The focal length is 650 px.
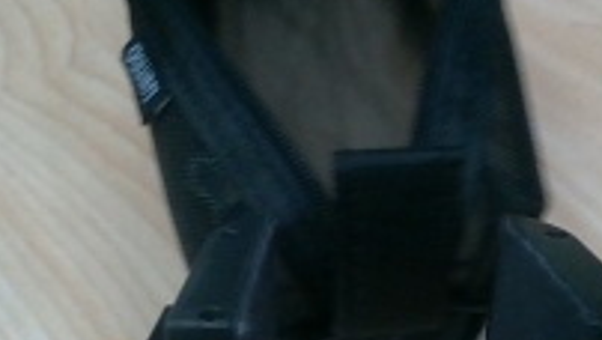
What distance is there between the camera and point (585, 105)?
21.8 cm

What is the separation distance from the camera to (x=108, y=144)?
0.723 feet

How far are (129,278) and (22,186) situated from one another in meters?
0.055

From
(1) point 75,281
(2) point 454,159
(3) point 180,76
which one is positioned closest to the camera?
(2) point 454,159

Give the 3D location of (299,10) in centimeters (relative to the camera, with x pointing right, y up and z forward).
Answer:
(0.0, 6.1, 25.9)

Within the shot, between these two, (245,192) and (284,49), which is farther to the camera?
(284,49)

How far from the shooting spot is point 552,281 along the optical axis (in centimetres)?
7.9

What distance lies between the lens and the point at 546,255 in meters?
0.084

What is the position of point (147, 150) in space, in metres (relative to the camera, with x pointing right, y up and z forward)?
(-0.050, 0.006, 0.217)

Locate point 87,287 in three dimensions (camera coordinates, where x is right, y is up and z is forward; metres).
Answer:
(-0.060, -0.033, 0.181)

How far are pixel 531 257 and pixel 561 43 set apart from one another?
18.0 cm

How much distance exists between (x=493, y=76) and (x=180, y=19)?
6.5 centimetres

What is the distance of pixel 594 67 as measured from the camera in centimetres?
23.1

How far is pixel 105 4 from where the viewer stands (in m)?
0.279

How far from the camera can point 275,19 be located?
10.07 inches

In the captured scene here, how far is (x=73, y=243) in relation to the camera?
192mm

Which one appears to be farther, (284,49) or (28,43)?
(28,43)

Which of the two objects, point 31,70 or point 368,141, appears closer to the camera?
point 368,141

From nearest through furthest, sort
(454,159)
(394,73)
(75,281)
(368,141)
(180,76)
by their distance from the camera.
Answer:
(454,159)
(180,76)
(75,281)
(368,141)
(394,73)

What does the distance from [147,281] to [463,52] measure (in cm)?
10.6

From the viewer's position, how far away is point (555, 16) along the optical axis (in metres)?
0.253

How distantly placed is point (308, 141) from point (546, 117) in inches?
3.14
